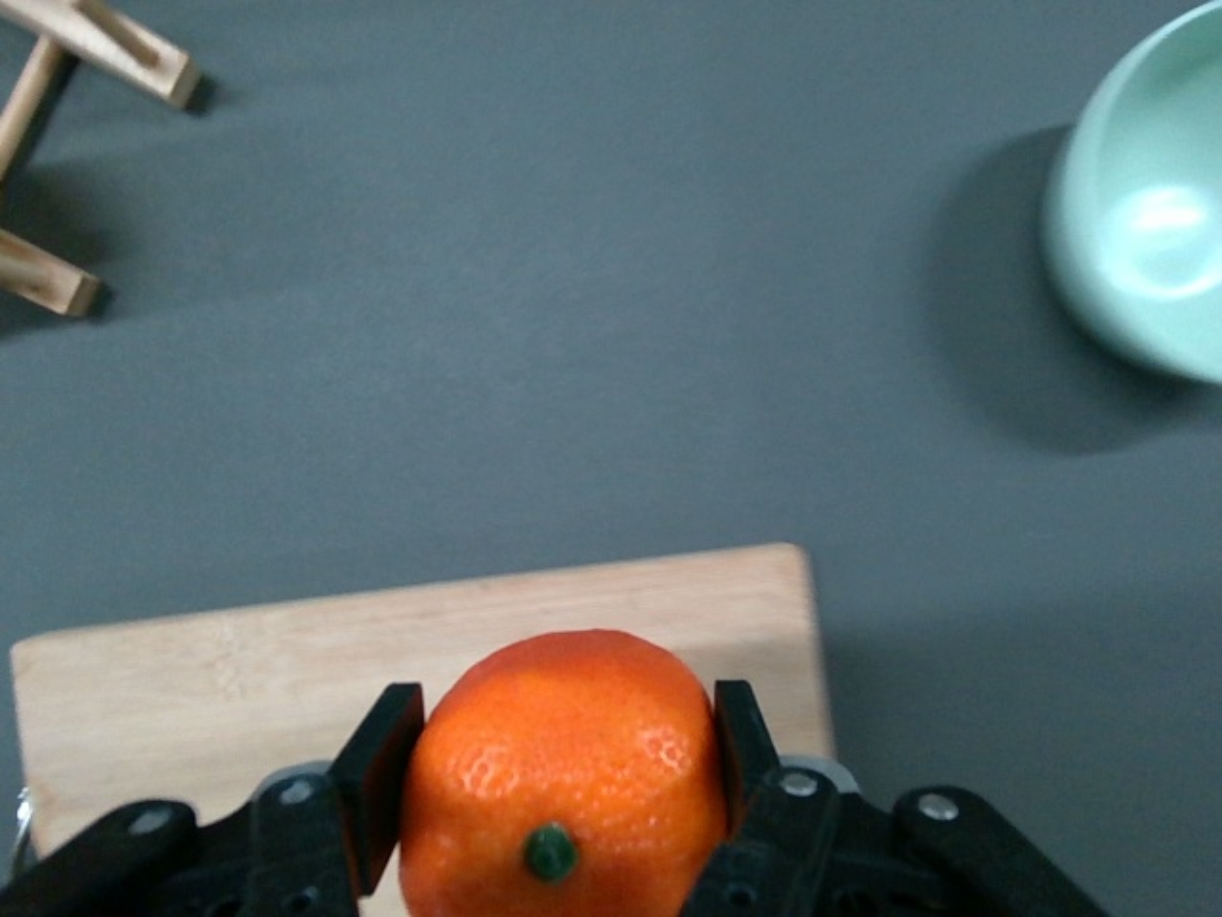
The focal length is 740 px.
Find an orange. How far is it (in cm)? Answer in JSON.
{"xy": [562, 791], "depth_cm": 12.2}
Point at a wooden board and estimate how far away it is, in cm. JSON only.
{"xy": [180, 707], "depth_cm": 30.5}
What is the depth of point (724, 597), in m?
0.30
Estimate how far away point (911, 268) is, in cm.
30.8
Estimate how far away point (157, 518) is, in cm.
32.0
